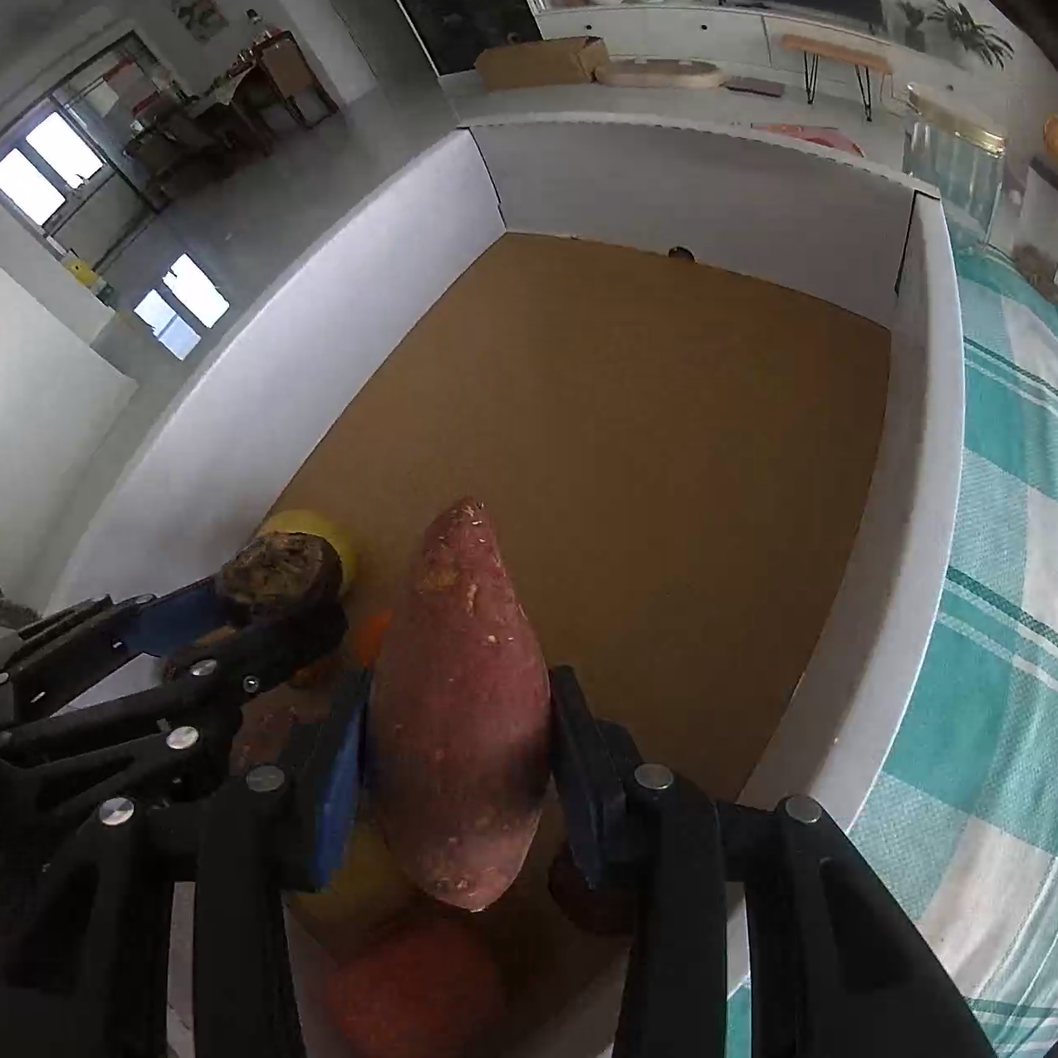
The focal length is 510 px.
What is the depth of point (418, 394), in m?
0.28
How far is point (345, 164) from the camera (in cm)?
208.8
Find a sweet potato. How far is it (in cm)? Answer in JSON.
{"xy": [459, 696], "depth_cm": 9.3}
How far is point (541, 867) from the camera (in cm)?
16.6
